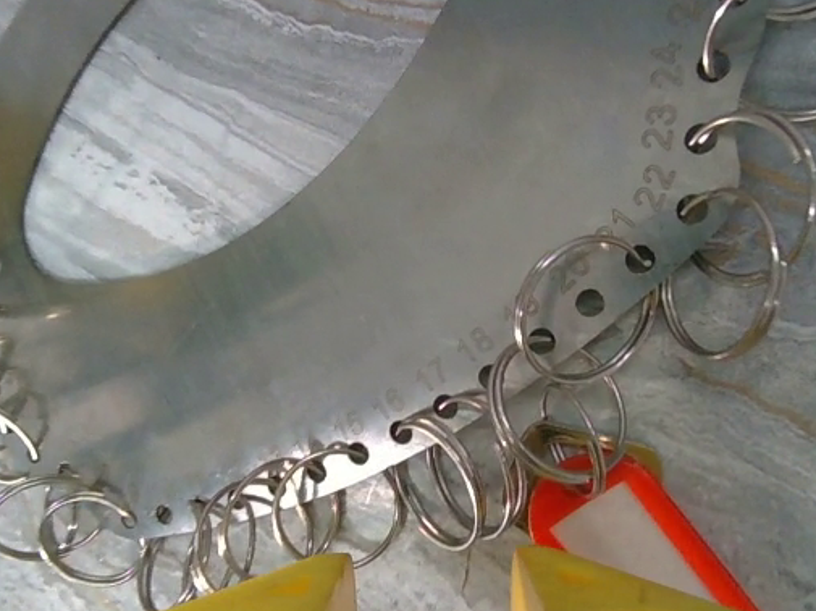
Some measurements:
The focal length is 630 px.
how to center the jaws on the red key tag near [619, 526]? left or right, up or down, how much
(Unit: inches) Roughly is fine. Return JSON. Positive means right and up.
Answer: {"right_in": 1, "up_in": 0}
